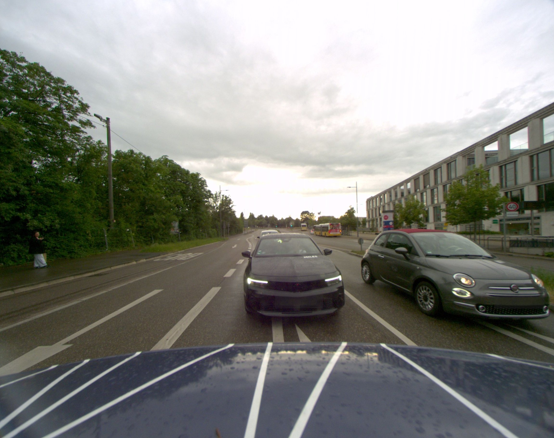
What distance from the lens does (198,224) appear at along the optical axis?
1568 inches

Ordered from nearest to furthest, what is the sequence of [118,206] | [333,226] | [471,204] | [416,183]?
1. [471,204]
2. [118,206]
3. [333,226]
4. [416,183]

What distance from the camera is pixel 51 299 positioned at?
19.4ft

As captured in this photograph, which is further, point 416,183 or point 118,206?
point 416,183

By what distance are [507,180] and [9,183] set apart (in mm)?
50030

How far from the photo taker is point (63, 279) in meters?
8.03

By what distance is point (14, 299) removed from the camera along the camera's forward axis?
6.12 metres

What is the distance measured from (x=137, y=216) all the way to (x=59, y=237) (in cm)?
1148

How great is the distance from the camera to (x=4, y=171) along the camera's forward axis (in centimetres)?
983

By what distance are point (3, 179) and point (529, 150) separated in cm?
4852

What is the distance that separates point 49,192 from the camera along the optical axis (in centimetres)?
1142

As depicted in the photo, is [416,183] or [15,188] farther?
[416,183]

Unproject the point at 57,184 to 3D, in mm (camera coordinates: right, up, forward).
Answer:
(-12487, 1933, 12259)

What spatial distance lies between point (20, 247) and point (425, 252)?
17916mm

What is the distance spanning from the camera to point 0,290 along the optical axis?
21.0 ft

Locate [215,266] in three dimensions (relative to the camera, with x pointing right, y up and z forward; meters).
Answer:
(-3.12, -2.39, 10.78)

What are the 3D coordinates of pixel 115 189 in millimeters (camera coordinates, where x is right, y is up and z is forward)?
(-15677, 2818, 21018)

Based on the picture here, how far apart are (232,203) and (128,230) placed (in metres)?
45.5

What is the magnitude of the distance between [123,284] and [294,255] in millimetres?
6451

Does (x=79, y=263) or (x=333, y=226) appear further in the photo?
(x=333, y=226)

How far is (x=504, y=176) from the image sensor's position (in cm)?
3286

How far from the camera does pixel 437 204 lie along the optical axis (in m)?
47.9

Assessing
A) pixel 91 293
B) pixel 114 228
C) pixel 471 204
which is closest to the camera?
pixel 91 293
